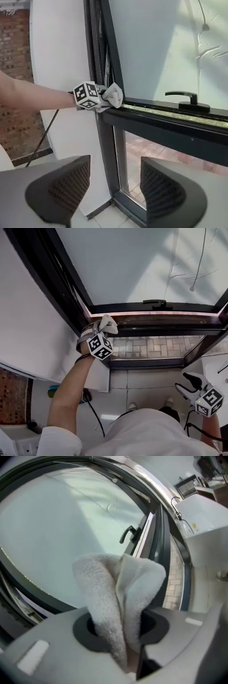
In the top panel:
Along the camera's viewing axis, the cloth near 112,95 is 46.3 cm out.
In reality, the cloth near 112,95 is 9.1 cm wide.
